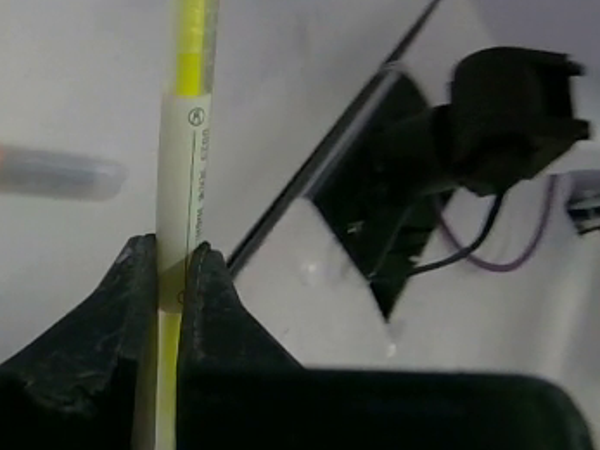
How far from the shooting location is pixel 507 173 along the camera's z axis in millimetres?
463

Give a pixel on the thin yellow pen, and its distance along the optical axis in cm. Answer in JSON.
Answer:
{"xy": [191, 40], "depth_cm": 13.0}

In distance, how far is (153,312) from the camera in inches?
4.15

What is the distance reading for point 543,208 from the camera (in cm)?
77.4

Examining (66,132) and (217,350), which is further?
(66,132)

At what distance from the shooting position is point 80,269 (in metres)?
0.342

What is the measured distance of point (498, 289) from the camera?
26.04 inches

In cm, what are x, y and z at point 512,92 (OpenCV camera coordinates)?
(13.3, -8.4, 44.8)

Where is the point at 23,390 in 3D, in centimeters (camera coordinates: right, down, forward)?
(-1.6, 1.0, 3.9)

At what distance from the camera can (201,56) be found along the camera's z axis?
0.430 feet

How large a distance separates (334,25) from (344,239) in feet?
0.625

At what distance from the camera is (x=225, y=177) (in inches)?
17.06

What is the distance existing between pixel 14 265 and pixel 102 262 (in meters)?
0.050

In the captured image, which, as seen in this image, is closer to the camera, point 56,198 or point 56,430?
point 56,430

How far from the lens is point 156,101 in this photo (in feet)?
1.330

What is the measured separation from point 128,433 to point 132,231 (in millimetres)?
306

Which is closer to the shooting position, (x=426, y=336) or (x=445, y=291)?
(x=426, y=336)

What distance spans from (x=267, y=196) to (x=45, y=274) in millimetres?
173
